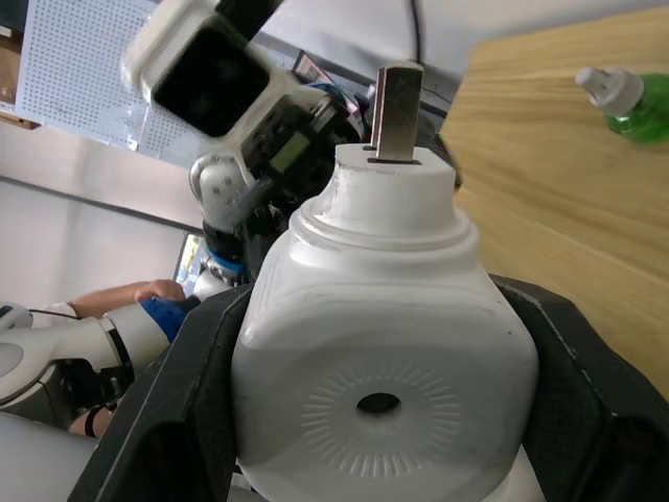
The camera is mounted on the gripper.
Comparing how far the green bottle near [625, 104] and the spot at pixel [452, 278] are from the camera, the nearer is the spot at pixel [452, 278].
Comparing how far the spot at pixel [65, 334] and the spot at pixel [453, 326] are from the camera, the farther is the spot at pixel [65, 334].
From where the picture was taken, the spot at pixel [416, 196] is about 7 cm away.
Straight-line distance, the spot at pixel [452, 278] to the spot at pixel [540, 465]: 4 cm.
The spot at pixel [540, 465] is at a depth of 7 cm.
